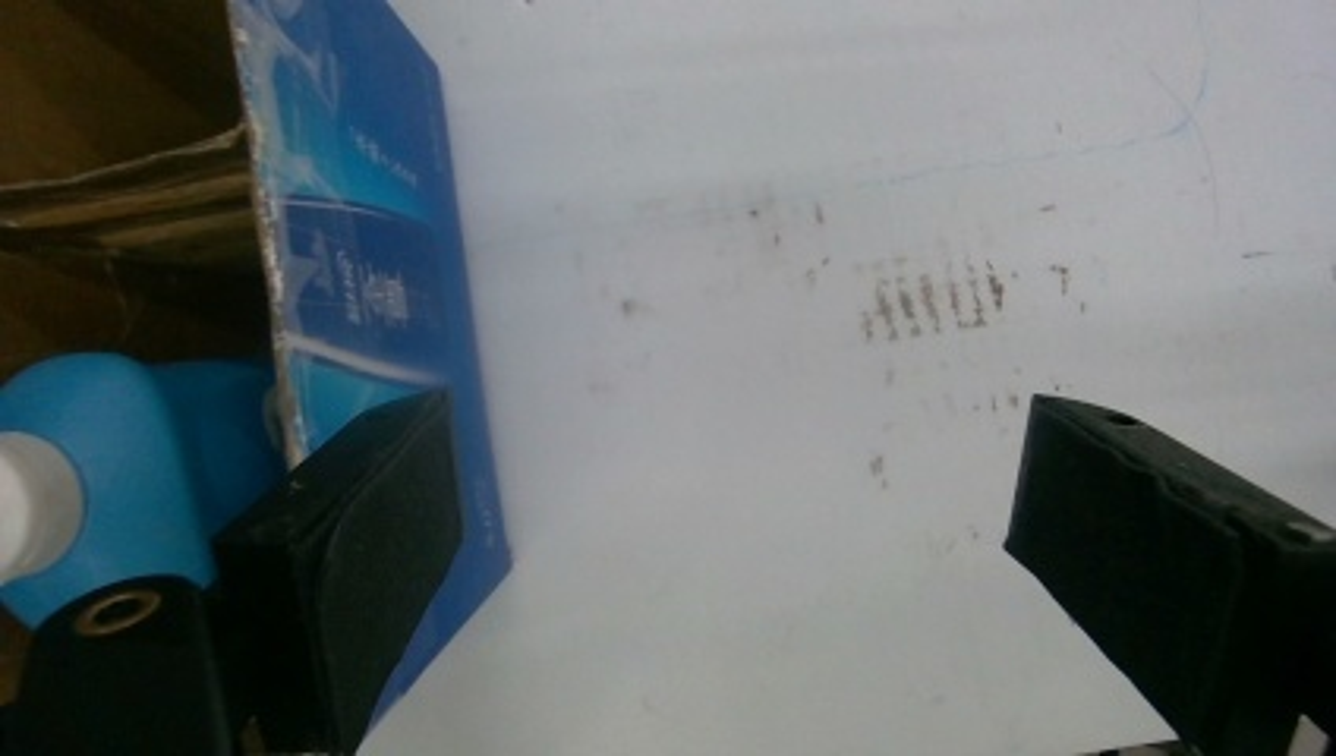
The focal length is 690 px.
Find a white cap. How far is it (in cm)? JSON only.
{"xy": [39, 480], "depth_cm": 14.3}
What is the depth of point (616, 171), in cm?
33.1
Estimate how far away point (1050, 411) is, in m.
0.089
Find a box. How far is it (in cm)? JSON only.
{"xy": [228, 225], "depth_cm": 22.1}
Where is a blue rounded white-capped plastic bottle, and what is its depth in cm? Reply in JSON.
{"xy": [140, 458], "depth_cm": 16.3}
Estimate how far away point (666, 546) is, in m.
0.337
